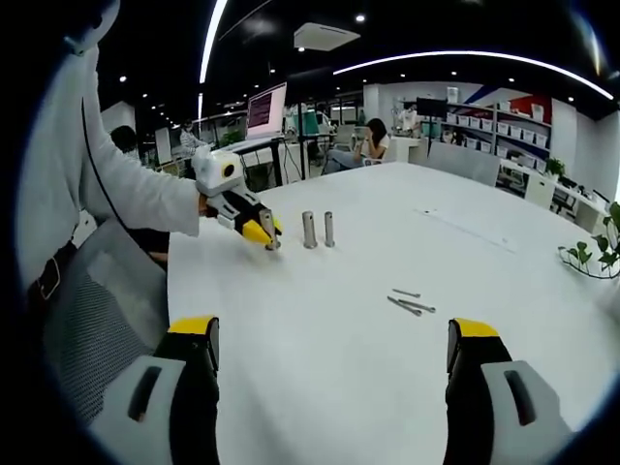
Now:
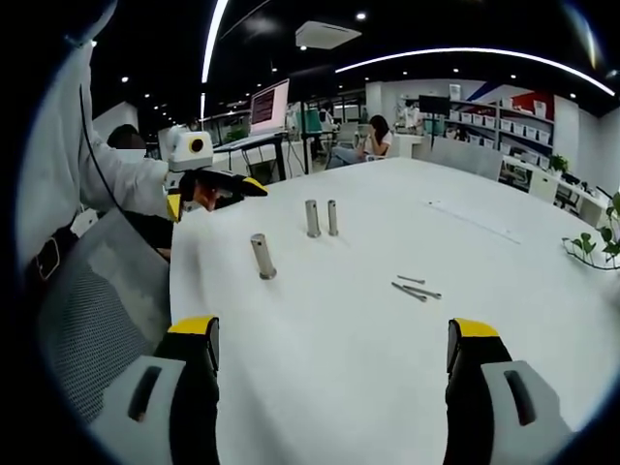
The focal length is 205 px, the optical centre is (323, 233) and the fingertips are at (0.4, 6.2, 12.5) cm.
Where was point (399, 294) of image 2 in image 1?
[395, 308]
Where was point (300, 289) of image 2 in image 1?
[298, 300]
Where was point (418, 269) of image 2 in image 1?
[413, 282]
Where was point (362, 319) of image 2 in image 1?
[358, 332]
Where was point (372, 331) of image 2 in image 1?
[368, 345]
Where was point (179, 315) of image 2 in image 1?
[179, 316]
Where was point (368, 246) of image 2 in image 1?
[364, 258]
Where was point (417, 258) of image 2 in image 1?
[412, 270]
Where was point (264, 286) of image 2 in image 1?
[263, 295]
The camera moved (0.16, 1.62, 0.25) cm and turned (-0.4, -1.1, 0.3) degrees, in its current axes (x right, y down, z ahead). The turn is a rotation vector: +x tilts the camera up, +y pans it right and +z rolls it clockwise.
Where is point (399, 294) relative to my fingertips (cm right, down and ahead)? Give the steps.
Same point in image 1: (395, 308)
Lens distortion: too large to triangulate
Depth ≈ 23.4 cm
Right of the camera ≈ 9.5 cm
Down from the camera ≈ 7.6 cm
From the fingertips = (right, down, depth) - fingertips = (9.5, 7.6, 23.4) - (0.4, 6.2, 12.5) = (9.1, 1.4, 10.9) cm
Would closing now pinch that exact spot? no
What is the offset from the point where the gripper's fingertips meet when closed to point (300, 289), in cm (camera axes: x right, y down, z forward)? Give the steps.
Same point in image 1: (298, 300)
Lens distortion: too large to triangulate
Depth ≈ 25.7 cm
Right of the camera ≈ -2.9 cm
Down from the camera ≈ 7.2 cm
From the fingertips = (right, down, depth) - fingertips = (-2.9, 7.2, 25.7) - (0.4, 6.2, 12.5) = (-3.3, 1.0, 13.2) cm
Would closing now pinch that exact spot? no
